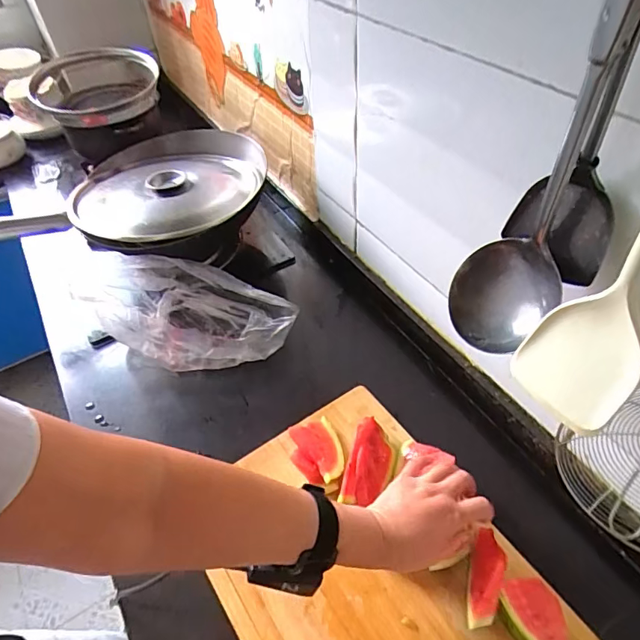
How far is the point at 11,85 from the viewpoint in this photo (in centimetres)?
125.2

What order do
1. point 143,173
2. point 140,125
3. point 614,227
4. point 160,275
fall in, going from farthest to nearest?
point 140,125 → point 143,173 → point 160,275 → point 614,227

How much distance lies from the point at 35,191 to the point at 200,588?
1.074m

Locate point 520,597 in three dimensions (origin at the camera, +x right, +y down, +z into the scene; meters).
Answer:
(0.206, 0.285, 0.483)

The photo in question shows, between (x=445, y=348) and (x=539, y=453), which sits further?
(x=445, y=348)

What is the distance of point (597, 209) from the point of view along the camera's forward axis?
0.405 meters

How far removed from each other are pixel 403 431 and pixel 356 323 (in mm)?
240

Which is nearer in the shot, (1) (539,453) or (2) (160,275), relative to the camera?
(1) (539,453)

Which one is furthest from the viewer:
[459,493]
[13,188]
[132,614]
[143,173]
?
[13,188]

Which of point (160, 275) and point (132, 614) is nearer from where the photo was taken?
point (132, 614)

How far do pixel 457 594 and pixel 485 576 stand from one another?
2.43 inches

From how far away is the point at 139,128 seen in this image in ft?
3.241

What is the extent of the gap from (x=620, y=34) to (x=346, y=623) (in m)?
0.553

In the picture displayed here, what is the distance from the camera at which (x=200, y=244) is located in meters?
0.896

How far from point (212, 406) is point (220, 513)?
38.6cm

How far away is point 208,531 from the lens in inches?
13.41

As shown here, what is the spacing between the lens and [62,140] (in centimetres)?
114.2

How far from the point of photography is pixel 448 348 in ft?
2.275

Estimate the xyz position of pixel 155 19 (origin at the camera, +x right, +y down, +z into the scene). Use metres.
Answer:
(-0.419, -0.762, 1.194)

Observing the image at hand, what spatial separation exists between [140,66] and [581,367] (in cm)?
108.7

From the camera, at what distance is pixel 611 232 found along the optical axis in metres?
0.392

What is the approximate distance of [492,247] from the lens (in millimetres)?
460

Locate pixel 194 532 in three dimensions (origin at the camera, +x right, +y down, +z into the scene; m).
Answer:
(-0.089, 0.151, 0.335)
